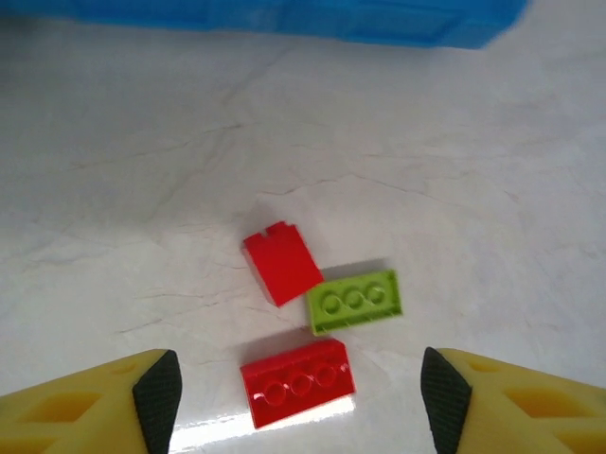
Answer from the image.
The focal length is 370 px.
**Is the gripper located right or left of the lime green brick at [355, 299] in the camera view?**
left

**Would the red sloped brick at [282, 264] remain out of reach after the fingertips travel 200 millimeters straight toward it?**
no

